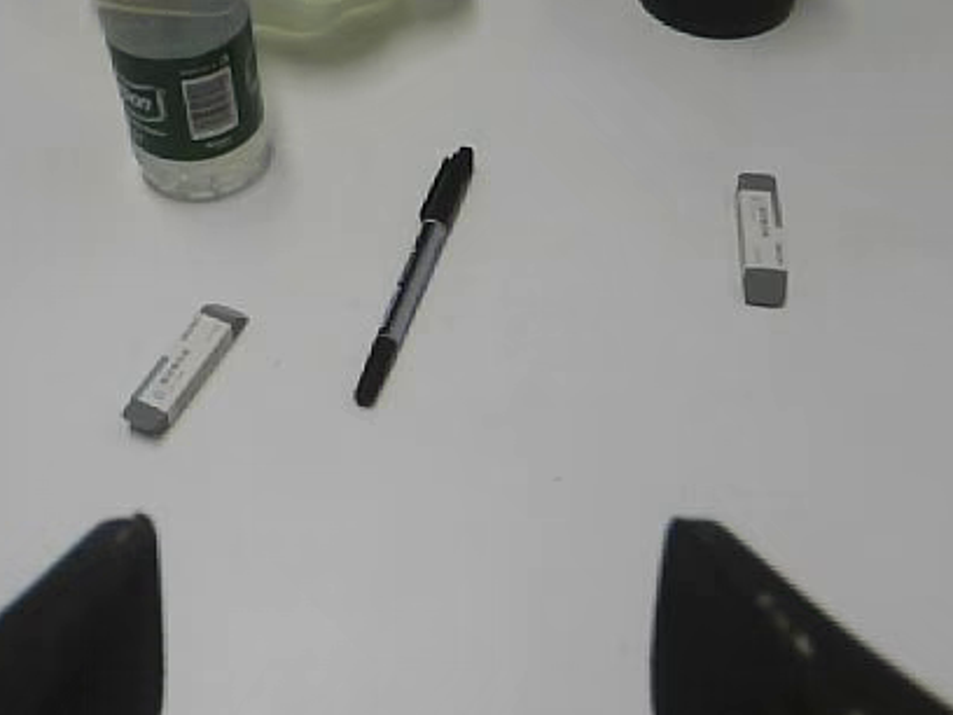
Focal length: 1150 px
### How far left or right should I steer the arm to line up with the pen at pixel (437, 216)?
Probably 0.020 m right.

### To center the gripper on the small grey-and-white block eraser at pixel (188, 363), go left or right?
Pretty sure it's left.

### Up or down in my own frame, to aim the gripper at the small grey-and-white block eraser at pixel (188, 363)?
The gripper should go down.

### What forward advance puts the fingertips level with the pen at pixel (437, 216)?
Estimated 0.353 m.

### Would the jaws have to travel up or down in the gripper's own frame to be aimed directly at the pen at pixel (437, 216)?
The gripper should go down.

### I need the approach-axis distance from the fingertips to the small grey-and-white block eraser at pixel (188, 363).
I'd say 0.287 m.

